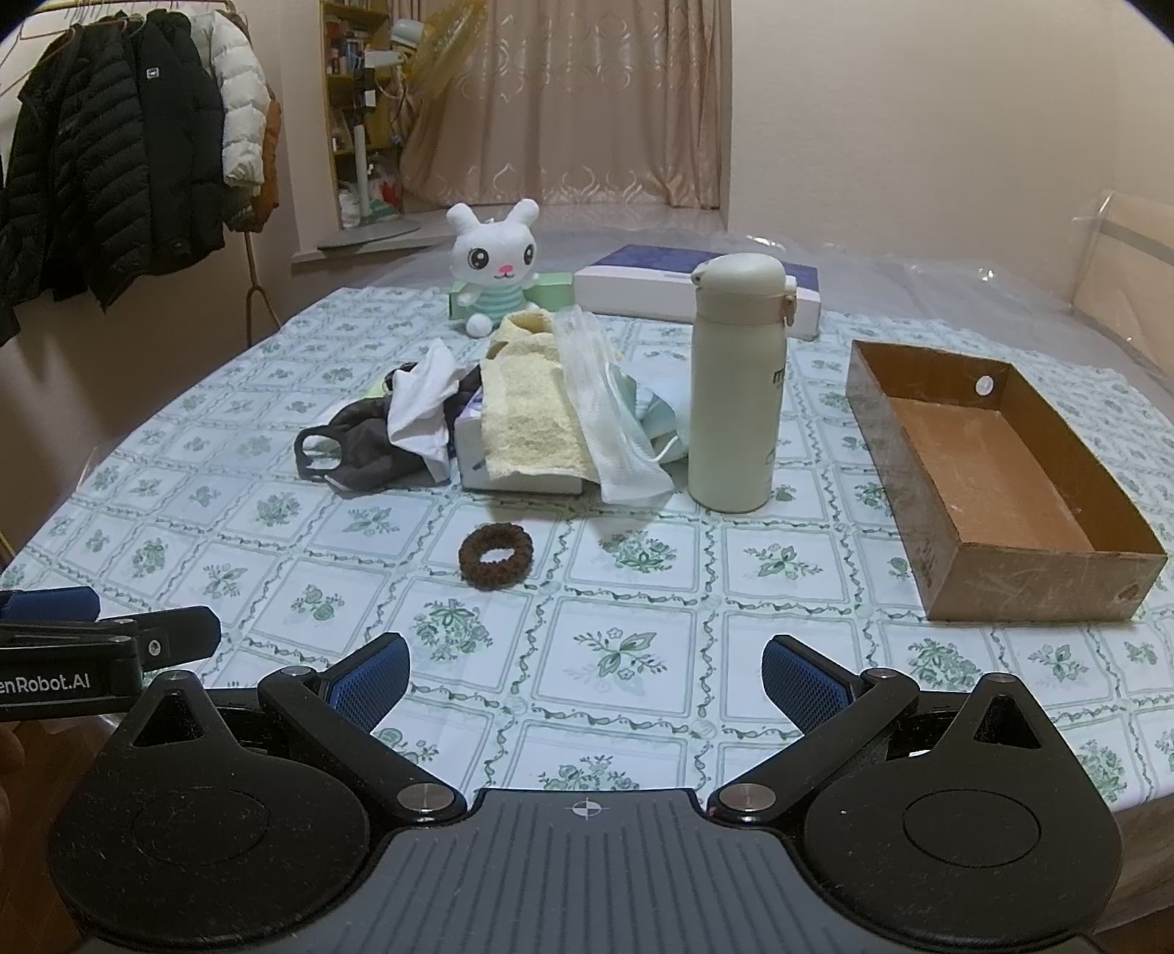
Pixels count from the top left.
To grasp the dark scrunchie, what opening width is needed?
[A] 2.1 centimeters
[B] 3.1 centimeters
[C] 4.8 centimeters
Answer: C
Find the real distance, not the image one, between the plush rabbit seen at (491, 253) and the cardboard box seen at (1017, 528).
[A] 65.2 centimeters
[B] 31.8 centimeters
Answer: A
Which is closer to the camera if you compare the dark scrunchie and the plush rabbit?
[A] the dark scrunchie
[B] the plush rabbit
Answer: A
